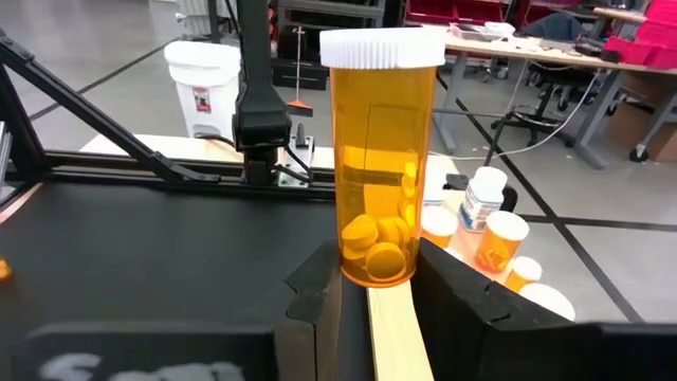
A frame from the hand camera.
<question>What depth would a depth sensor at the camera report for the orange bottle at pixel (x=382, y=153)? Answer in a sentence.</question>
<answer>The depth of the orange bottle at pixel (x=382, y=153) is 0.08 m.</answer>
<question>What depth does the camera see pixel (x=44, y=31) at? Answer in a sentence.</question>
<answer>The distance from the camera to pixel (x=44, y=31) comes out to 3.78 m.</answer>
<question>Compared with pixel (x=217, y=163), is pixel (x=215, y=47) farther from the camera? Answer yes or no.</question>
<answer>yes</answer>
